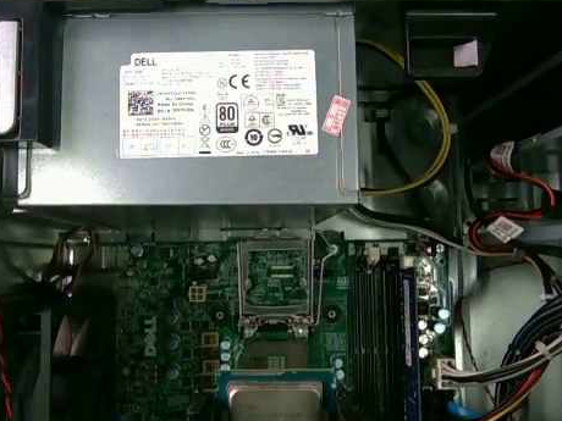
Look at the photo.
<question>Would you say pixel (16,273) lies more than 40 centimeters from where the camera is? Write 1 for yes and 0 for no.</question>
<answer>0</answer>
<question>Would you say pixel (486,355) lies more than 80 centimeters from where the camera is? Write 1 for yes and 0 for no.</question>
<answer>0</answer>
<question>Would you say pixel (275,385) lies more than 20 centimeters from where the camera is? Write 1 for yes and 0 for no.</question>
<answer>0</answer>
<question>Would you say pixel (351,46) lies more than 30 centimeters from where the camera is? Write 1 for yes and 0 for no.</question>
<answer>0</answer>
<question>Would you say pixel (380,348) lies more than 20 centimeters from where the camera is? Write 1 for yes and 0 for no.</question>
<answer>1</answer>
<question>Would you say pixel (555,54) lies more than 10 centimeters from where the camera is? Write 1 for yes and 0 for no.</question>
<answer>1</answer>
